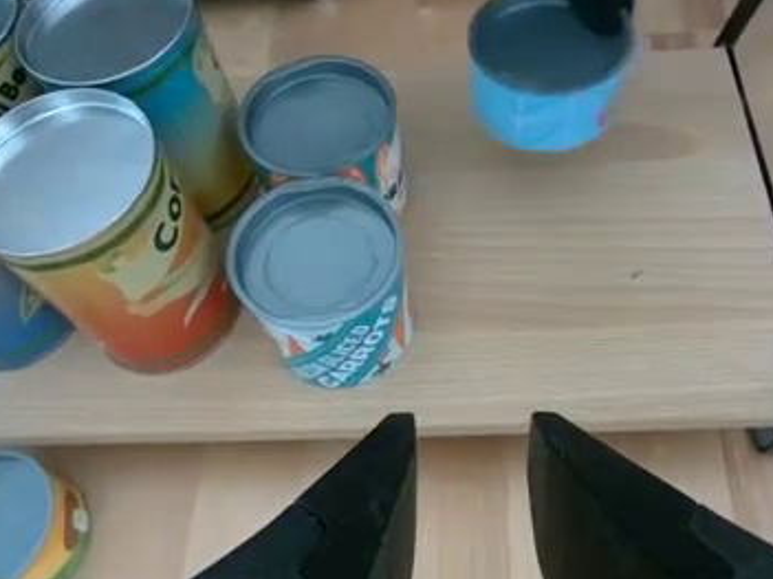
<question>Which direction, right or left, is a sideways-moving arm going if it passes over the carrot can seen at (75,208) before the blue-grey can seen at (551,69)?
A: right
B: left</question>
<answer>A</answer>
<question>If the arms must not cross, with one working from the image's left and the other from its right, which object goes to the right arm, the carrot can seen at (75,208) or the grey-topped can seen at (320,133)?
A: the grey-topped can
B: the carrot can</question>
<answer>A</answer>
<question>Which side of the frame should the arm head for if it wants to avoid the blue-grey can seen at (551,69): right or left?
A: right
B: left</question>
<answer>B</answer>
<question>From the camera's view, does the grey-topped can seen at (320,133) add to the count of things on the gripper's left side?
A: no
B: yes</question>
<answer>B</answer>
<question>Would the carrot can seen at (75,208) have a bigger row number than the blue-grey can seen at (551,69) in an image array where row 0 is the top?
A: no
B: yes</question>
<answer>B</answer>
